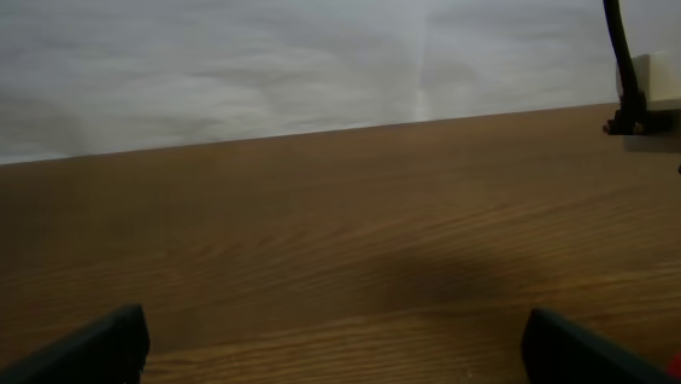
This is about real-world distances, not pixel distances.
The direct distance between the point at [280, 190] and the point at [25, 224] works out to 29.3 cm.
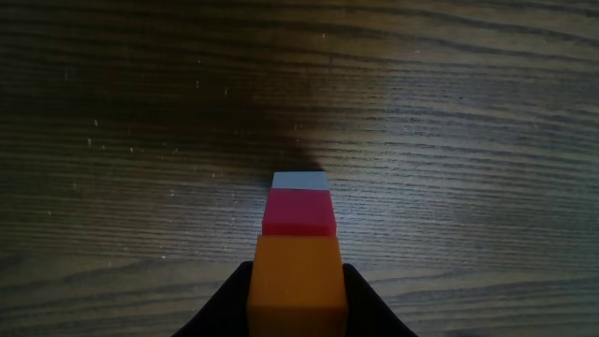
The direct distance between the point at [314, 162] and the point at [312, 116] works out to 2.3 cm.
